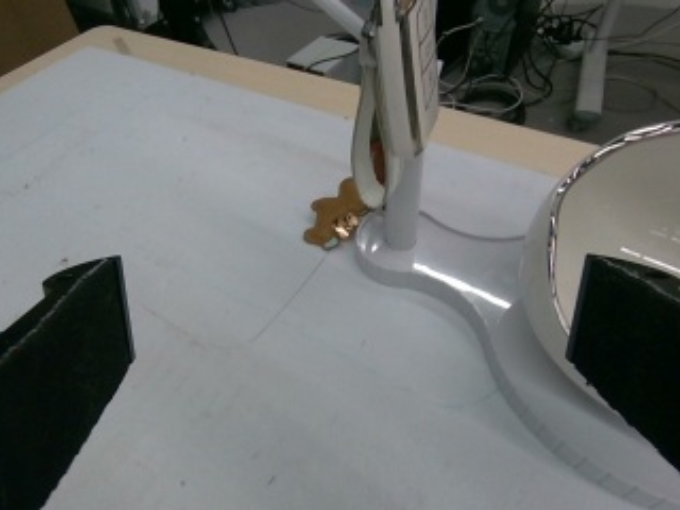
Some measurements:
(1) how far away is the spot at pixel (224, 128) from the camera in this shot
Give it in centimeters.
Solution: I'd say 42.1cm.
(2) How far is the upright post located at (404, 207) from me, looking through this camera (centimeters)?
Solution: 27.4cm.
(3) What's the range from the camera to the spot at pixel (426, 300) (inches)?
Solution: I'd estimate 11.3in.
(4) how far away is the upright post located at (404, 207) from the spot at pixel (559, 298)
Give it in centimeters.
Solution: roughly 10.5cm
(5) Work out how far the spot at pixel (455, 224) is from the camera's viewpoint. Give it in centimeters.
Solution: 32.4cm from the camera.
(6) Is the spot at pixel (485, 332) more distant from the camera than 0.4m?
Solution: no
